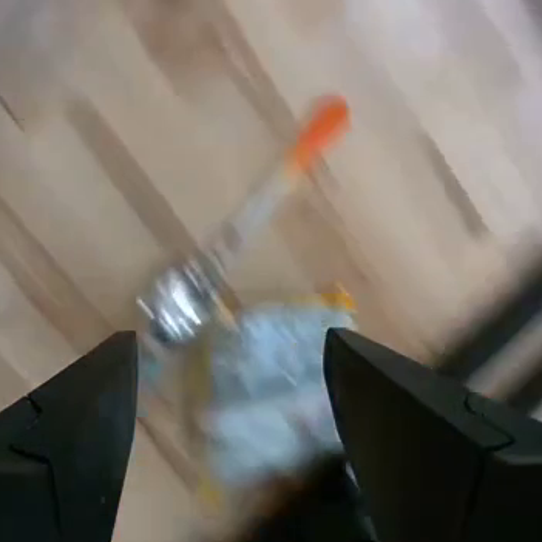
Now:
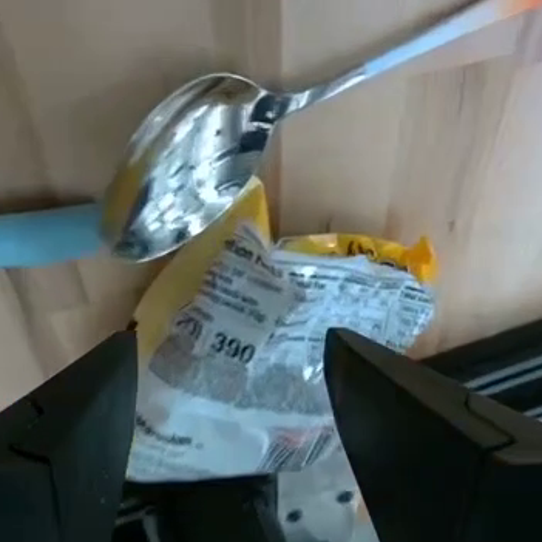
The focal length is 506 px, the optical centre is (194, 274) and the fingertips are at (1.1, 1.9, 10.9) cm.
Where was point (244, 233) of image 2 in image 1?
[222, 325]
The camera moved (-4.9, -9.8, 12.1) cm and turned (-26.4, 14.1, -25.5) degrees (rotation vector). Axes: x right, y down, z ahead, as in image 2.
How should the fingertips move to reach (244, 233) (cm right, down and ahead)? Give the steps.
Match in image 1: (222, 325)
Lens distortion: small
With the camera's turn undone = (222, 325) rotated by (26.4, -14.1, 25.5) degrees = (124, 67)
Disparity in y = 67 - 233 = -166 px
Pixels from centre = 67 - 274 = -207 px
Depth = (focal length * move down - pixels from centre * move ahead) / disparity = (506 * (-9.8) - (-207) * 12.1) / (-166) = (-4958.8 - (-2504.7)) / (-166) = -2454.1 / (-166) = 14.8 cm
Right of the camera = (x - centre x) * depth / focal length = (244 - 194) * 14.8 / 506 = 1.5 cm
Down from the camera = (y - centre y) * depth / focal length = (233 - 274) * 14.8 / 506 = -1.2 cm
Offset = (right, down, depth) - fingertips = (1.5, -1.2, 14.8) - (1.1, 1.9, 10.9) = (0.4, -3.1, 3.9) cm
Would the fingertips close on that exact spot? no
